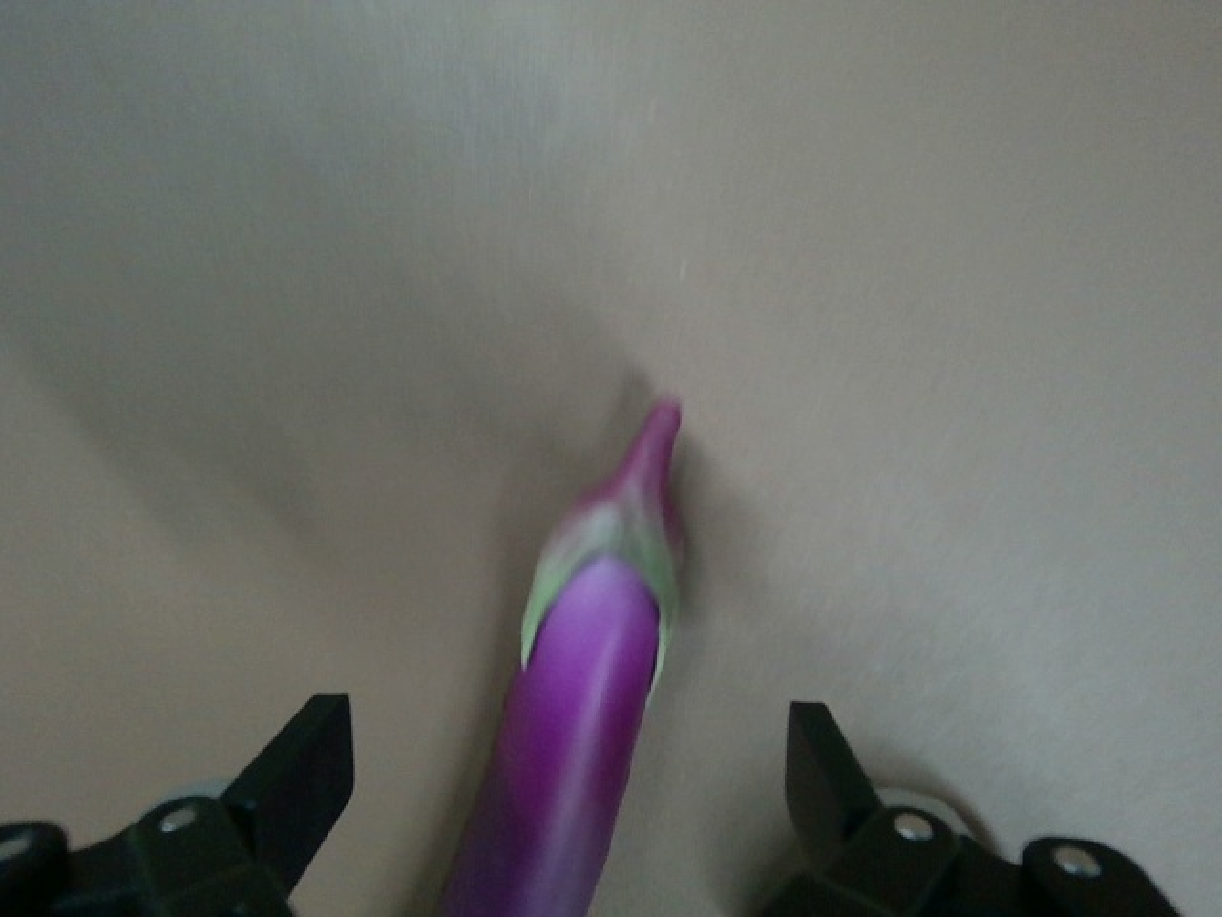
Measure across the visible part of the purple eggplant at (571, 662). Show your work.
Real size ≈ 3.2 cm
Edge pixels: (524, 649), (652, 686)
Apparent size = sqrt((652 - 524)^2 + (686 - 649)^2) = 133 px
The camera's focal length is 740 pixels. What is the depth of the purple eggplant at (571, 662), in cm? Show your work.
Distance = focal length * real size / apparent size = 740 * 3.2 / 133 = 17.8 cm
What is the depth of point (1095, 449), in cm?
19.3
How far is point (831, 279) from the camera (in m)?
0.194
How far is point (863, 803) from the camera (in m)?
0.115
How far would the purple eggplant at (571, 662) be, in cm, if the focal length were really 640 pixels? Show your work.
Distance = focal length * real size / apparent size = 640 * 3.2 / 133 = 15.4 cm
